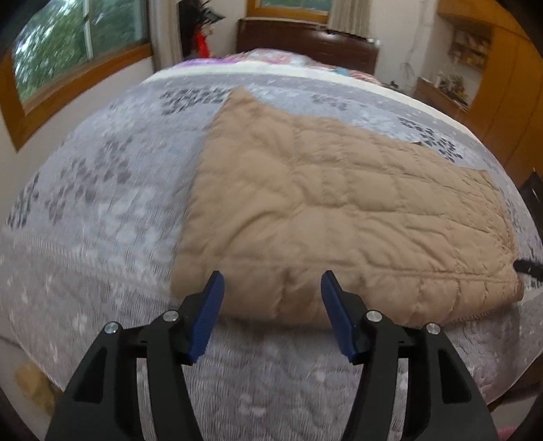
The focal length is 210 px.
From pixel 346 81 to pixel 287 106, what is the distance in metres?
0.387

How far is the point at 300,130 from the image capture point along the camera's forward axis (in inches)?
8.76

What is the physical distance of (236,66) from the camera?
0.617 meters

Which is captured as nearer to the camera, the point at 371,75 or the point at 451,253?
the point at 451,253

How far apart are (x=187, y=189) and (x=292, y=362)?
19.9 cm

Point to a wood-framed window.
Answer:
(74, 55)

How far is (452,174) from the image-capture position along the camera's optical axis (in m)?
0.216

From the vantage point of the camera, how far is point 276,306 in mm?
129

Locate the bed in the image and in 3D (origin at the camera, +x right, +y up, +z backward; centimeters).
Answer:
(98, 211), at (-21.4, 1.2, -19.9)

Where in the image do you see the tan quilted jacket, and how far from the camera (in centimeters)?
(340, 211), 15.8 centimeters

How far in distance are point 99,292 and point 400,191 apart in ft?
0.998

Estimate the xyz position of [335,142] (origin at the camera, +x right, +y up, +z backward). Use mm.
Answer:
(70, 86, -215)

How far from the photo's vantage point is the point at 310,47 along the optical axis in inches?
74.45

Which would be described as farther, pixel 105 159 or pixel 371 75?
pixel 371 75

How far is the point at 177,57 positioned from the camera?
136.5cm

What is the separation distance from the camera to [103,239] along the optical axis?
178 millimetres

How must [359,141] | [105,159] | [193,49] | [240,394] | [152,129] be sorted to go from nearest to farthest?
[240,394] → [359,141] → [105,159] → [152,129] → [193,49]

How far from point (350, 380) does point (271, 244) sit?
12.4 centimetres

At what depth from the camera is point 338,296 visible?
0.087 m

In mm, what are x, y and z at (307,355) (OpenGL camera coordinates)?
(27, -101, -135)
